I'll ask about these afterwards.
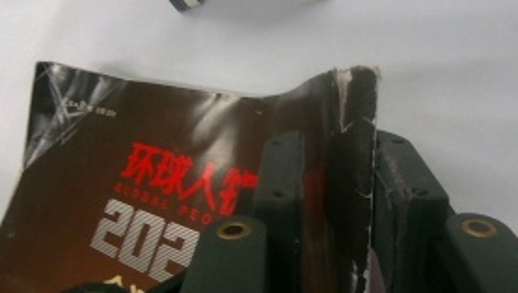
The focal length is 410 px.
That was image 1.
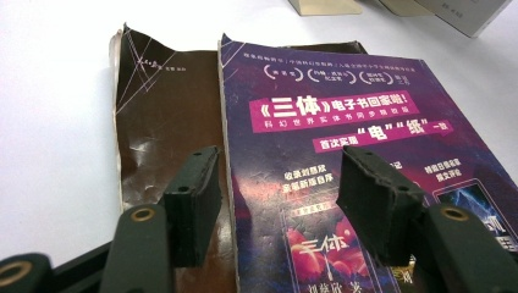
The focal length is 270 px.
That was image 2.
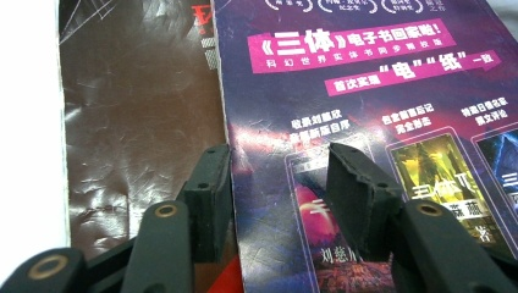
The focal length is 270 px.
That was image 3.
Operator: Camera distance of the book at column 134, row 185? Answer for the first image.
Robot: About 189 millimetres from the camera.
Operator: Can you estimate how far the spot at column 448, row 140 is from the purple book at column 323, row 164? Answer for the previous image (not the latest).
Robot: That's roughly 98 millimetres.
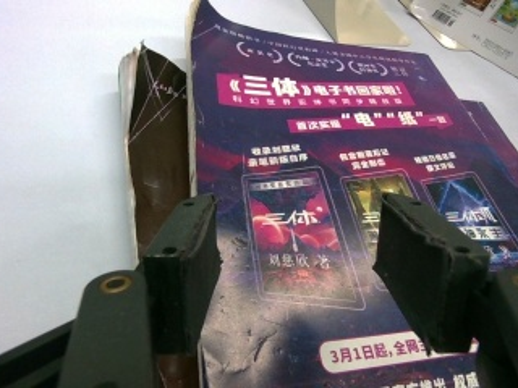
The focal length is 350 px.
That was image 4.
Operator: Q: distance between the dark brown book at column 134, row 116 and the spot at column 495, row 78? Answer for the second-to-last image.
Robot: approx 181 millimetres
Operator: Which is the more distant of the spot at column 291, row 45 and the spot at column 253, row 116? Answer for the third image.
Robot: It's the spot at column 291, row 45.
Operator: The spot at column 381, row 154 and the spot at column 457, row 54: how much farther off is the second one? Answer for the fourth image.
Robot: 146 millimetres.
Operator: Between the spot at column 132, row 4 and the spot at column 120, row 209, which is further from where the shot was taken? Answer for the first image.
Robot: The spot at column 132, row 4, I'd say.
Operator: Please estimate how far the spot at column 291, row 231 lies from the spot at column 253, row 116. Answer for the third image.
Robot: Looks like 46 millimetres.
